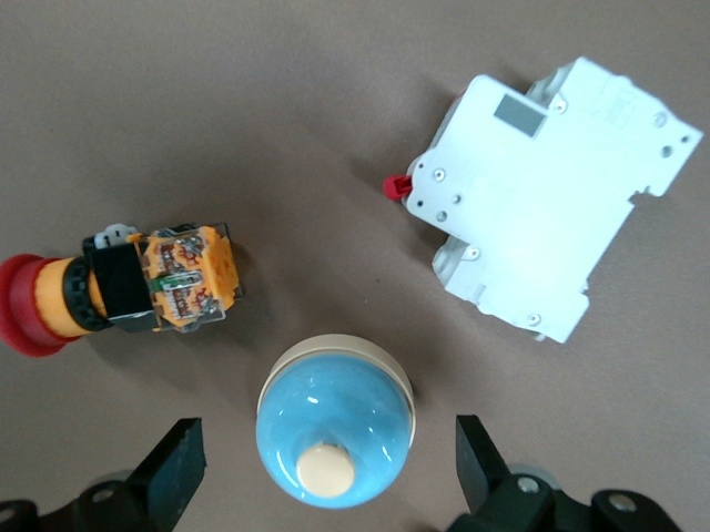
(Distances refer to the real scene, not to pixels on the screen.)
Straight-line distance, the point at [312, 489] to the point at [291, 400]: 0.030 m.
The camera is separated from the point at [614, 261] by 0.163 m.
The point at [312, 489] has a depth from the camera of 0.142 m.
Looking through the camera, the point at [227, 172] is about 0.165 m away.
